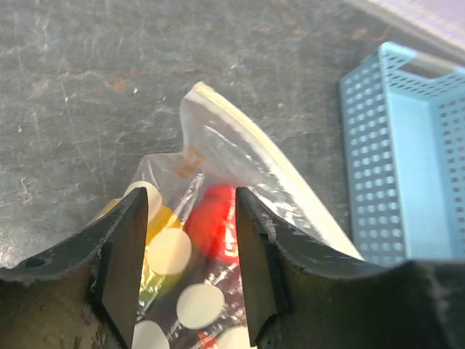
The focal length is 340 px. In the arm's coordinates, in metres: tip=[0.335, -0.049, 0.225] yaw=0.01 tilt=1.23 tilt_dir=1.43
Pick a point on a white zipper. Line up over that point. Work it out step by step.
White zipper: pixel (200, 94)
Spot straight below the gripper: (113, 233)
Offset right in the picture ≈ 0.015 m
Offset up in the picture ≈ 0.061 m
Picture right, in the arm's axes = (cos(yaw), sin(yaw)) = (cos(0.01), sin(0.01)) = (1.000, 0.010)
Picture up, in the arm's axes = (-sin(yaw), cos(yaw)) = (-0.010, 1.000)
Move = offset right × picture right + offset up × picture up = 0.015 × (1.000, 0.010) + 0.061 × (-0.010, 1.000) = (0.014, 0.061) m
Target = tip + move = (0.335, -0.049) + (0.014, 0.061) = (0.349, 0.012) m
Length of the move = √(0.014² + 0.061²) = 0.063 m
Lined up already (within 0.02 m)? 0.063 ≥ 0.02, so no
